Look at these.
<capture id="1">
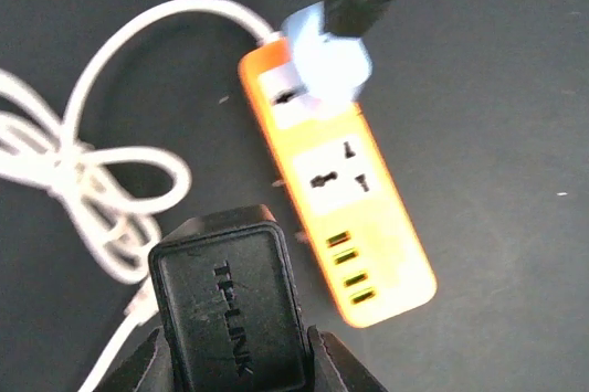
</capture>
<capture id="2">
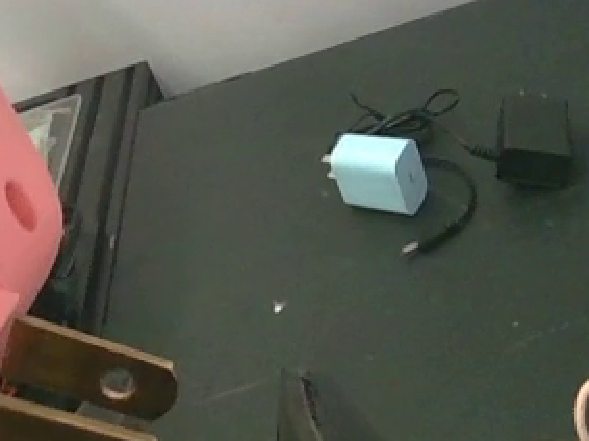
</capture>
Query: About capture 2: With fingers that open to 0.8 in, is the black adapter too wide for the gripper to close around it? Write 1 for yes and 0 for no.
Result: 1
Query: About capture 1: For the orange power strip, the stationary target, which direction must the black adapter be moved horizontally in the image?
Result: Right.
